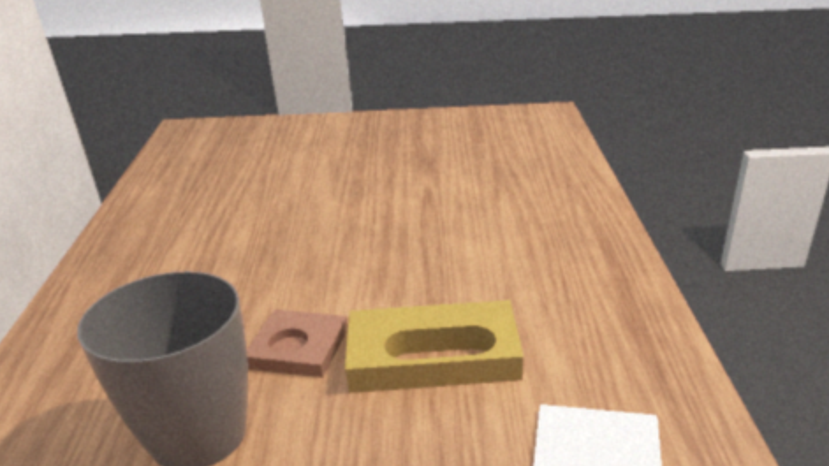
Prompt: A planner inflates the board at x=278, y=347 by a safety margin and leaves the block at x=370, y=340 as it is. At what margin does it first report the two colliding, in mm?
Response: 5 mm.

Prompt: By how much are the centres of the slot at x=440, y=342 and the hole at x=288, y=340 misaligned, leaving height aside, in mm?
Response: 130 mm.

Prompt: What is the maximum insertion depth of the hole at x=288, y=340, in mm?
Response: 9 mm.

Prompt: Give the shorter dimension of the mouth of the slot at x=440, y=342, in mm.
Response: 39 mm.

